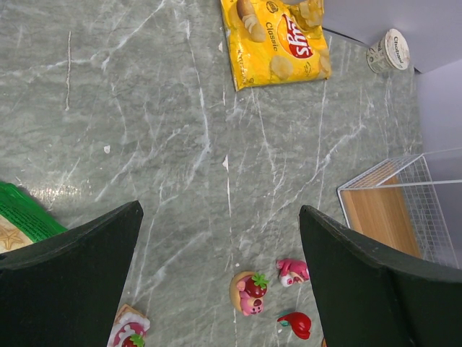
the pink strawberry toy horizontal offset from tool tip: Right: 3.7 cm.
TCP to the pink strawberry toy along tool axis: 4.7 cm.
